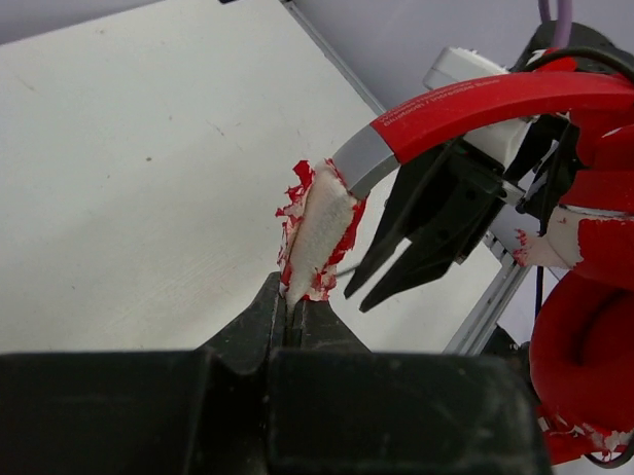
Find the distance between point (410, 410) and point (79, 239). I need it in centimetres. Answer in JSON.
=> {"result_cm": 51.4}
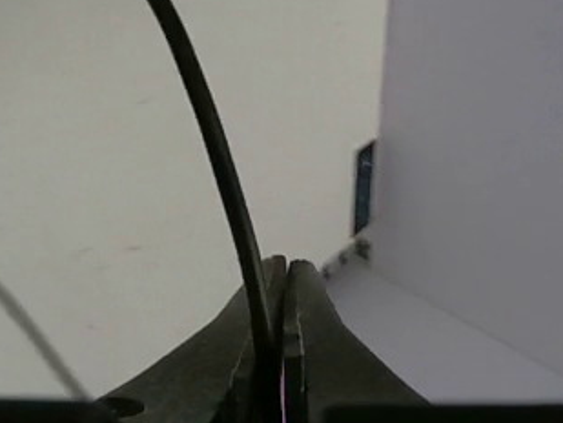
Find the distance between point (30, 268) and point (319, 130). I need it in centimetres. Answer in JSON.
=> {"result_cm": 31.1}
